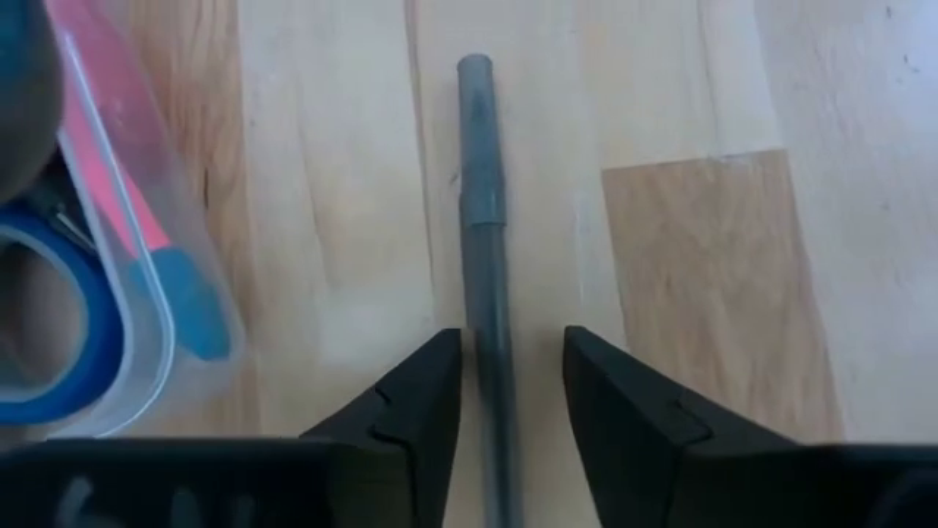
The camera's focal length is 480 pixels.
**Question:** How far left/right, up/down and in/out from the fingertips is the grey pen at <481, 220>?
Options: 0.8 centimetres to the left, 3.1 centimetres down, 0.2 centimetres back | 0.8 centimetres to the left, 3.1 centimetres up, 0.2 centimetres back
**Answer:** 0.8 centimetres to the left, 3.1 centimetres up, 0.2 centimetres back

